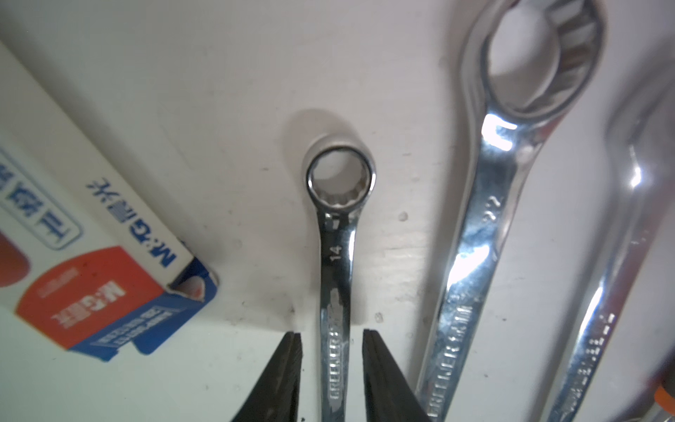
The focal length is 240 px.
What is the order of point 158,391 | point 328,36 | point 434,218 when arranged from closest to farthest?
point 328,36 < point 434,218 < point 158,391

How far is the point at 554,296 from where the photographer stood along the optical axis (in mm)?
101

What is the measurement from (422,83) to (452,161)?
2.5 centimetres

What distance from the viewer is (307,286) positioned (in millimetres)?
94

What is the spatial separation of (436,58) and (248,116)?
56 millimetres

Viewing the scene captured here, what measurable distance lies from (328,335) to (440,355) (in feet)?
0.160

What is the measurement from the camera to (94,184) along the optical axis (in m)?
0.064

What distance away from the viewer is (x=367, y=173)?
7.5 cm

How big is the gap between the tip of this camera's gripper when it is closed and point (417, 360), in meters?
0.047

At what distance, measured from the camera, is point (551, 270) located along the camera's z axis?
96 millimetres

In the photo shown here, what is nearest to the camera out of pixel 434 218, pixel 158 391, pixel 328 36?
pixel 328 36

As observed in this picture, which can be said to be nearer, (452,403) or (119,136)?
(119,136)

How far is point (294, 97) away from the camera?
0.069m

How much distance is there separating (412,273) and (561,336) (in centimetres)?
8.2

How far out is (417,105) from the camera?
0.232 ft

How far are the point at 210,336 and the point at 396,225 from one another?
0.294ft

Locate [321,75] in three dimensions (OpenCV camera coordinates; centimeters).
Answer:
(-0.3, -3.5, 6.7)

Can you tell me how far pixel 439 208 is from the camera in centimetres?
8.4

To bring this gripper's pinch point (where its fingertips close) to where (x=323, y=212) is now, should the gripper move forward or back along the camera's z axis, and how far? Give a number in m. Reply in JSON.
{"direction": "back", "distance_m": 0.018}

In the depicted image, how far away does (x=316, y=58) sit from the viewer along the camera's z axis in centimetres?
6.6

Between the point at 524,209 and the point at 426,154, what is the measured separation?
0.043 m

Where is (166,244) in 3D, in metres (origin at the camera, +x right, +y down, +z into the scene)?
(-0.053, 0.011, 0.075)

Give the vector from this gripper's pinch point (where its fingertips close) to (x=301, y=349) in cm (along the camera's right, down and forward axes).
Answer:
(-1.3, 0.3, 0.0)

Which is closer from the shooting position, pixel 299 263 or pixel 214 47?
pixel 214 47

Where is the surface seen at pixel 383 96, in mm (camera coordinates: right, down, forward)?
(15, -31, 70)

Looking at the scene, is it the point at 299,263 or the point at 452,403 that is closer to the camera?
the point at 299,263

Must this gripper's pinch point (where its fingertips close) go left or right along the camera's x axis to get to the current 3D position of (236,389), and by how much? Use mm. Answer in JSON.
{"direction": "left", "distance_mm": 47}
